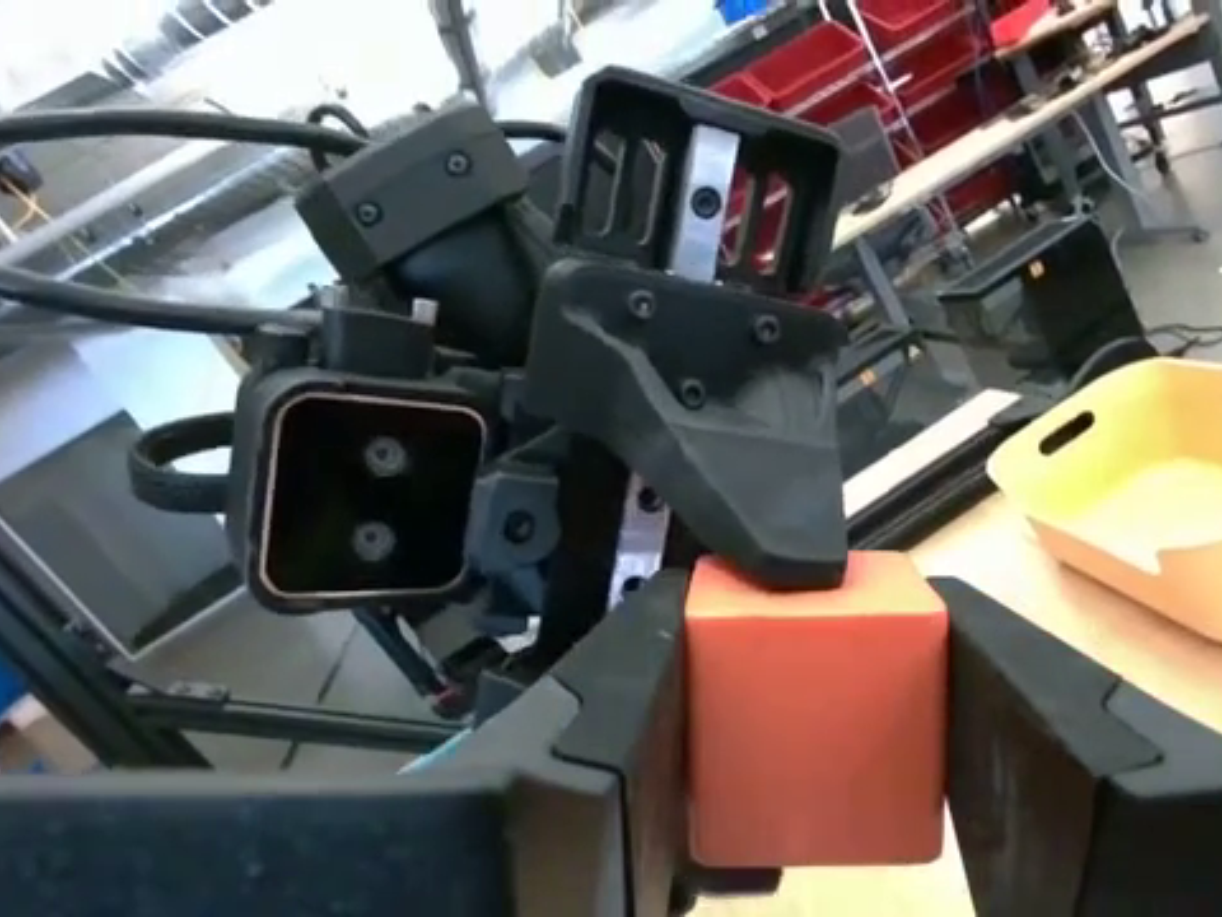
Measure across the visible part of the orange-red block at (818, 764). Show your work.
Physical size ≈ 3.2 cm
Edge pixels: (816, 592), (820, 865)
Size in pixels = √((820 − 816)² + (865 − 592)²) = 273 px
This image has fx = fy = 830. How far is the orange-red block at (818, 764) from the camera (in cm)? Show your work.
Distance from the camera = focal length × physical size ÷ size in pixels = 830 × 3.2 ÷ 273 = 9.7 cm
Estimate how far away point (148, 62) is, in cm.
339.2
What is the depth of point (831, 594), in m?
0.101
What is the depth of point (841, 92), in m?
4.175
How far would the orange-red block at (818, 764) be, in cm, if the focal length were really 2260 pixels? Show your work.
Distance from the camera = focal length × physical size ÷ size in pixels = 2260 × 3.2 ÷ 273 = 26.5 cm
